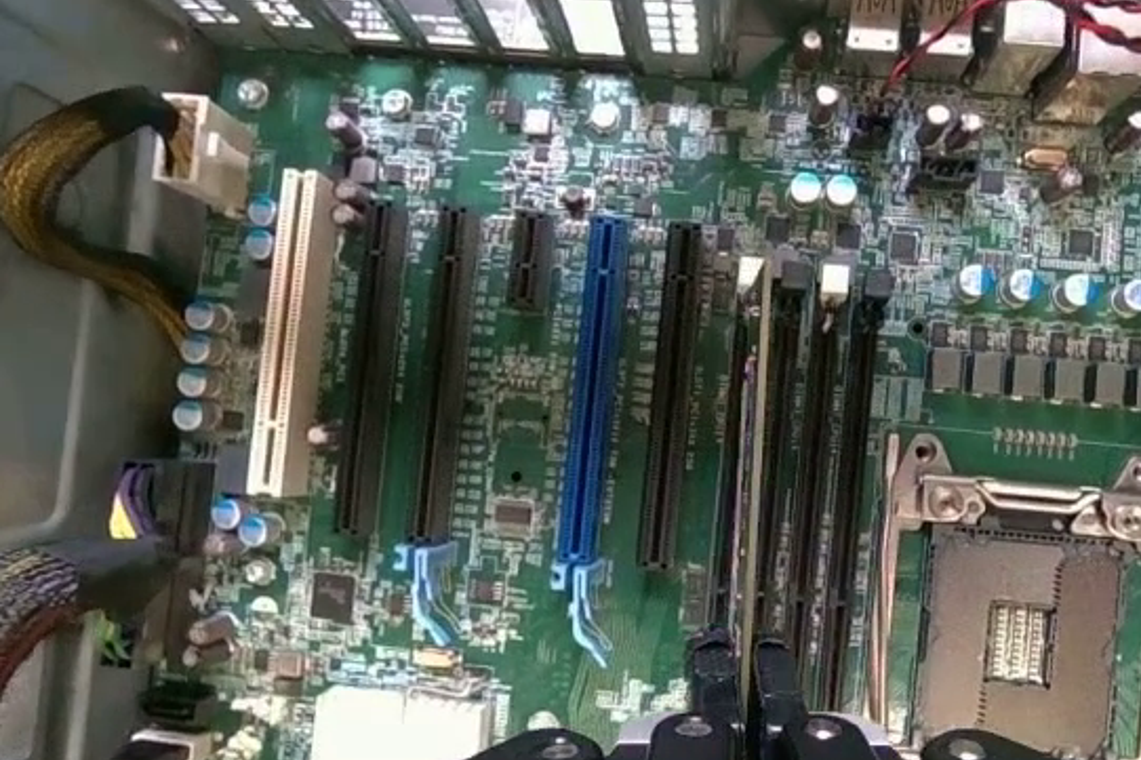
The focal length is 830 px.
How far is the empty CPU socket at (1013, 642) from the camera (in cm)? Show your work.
True size ≈ 4.7 cm
Edges: (927, 635), (1112, 652)
Size in pixels = sqrt((1112 - 927)^2 + (652 - 635)^2) = 186 px
Depth = focal length * true size / size in pixels = 830 * 4.7 / 186 = 21.0 cm
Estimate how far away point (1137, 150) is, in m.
0.217
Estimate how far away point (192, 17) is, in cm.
21.6
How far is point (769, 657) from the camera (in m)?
0.147
